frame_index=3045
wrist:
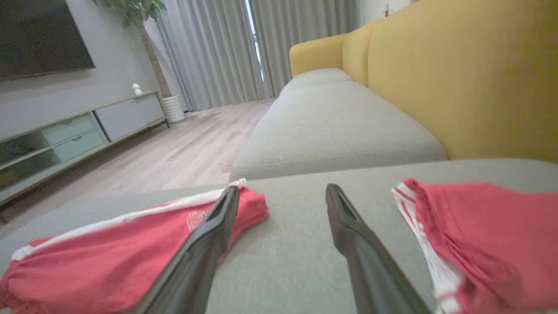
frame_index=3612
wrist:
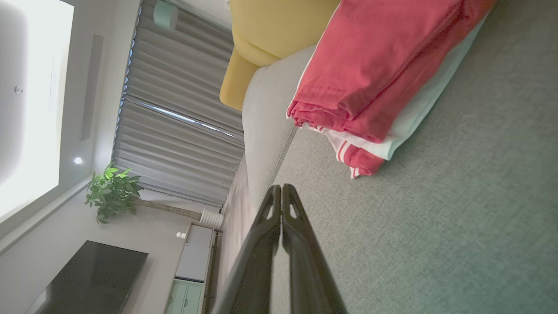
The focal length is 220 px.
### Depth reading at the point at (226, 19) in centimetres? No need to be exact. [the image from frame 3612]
Approximately 257 cm.

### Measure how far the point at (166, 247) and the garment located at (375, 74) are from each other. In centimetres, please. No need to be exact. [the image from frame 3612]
Straight line: 340 cm.

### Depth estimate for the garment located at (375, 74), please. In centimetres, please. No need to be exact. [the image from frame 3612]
Depth: 14 cm.

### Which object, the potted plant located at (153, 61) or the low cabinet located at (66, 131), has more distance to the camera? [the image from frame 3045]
That's the potted plant.

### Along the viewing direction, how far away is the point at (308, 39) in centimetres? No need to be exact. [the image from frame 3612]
Maybe 72 cm.

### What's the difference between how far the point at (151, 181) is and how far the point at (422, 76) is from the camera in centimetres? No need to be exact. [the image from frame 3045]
It's 80 cm deeper.

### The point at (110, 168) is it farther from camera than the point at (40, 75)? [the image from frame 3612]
yes

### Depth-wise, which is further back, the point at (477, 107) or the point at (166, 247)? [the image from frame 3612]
My answer is the point at (166, 247).

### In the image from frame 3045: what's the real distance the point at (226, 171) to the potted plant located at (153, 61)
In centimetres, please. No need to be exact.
Somewhere around 257 cm.

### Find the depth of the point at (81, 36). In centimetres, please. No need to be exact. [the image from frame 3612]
I'd estimate 240 cm.

